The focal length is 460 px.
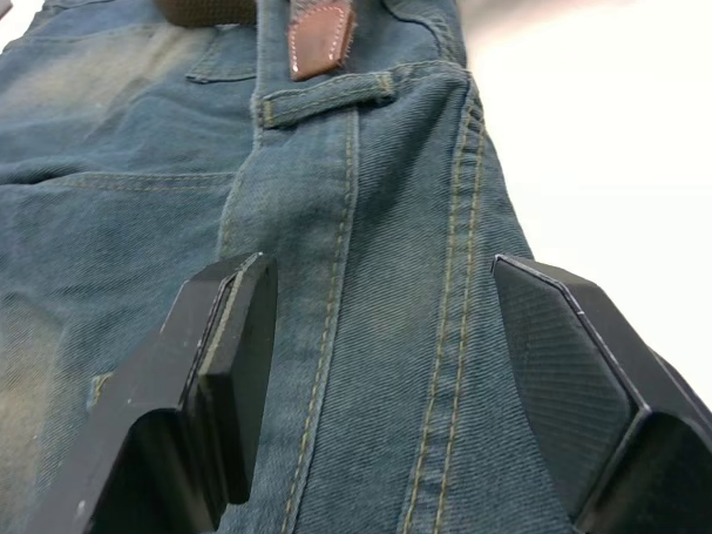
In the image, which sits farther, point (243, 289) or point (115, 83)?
point (115, 83)

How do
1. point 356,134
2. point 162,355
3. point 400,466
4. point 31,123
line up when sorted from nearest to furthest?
point 162,355
point 400,466
point 356,134
point 31,123

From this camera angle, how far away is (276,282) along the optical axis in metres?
0.091

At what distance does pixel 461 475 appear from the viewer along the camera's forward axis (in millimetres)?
113

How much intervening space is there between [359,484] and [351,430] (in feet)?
0.046

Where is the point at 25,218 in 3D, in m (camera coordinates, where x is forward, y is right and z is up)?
(0.190, -0.138, 0.020)

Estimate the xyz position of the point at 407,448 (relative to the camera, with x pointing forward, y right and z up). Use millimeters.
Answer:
(120, 13, -47)

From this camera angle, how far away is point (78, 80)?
0.895 ft

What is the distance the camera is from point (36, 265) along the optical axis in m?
0.179

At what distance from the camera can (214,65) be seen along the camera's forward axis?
0.790 ft

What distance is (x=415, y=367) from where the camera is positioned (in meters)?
0.132

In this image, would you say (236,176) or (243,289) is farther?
(236,176)

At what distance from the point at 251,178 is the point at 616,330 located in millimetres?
131

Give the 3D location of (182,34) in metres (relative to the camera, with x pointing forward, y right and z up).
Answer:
(0.271, -0.103, 0.138)

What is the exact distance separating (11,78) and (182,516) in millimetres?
341

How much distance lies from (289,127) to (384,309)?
0.085 meters

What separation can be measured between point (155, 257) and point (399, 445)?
109 mm

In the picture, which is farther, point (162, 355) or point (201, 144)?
point (201, 144)

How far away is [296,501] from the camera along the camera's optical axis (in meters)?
0.119

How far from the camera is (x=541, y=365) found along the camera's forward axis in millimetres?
78

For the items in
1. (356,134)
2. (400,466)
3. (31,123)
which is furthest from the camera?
(31,123)

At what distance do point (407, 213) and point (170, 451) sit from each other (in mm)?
116

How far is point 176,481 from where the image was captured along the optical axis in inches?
2.28
